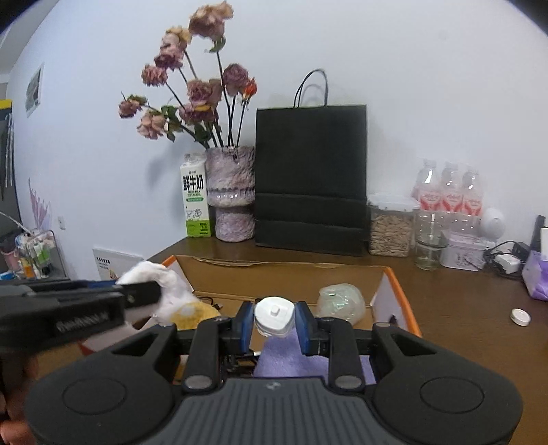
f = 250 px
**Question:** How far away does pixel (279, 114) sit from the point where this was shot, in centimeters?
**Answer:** 51.3 centimeters

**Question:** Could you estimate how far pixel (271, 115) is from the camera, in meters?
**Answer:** 0.521 meters

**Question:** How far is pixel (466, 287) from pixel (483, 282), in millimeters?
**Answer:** 61 millimeters

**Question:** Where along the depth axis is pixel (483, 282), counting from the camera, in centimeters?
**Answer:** 39.7 centimeters

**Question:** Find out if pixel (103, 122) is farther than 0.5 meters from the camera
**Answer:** yes

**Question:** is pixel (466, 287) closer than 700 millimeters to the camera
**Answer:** yes

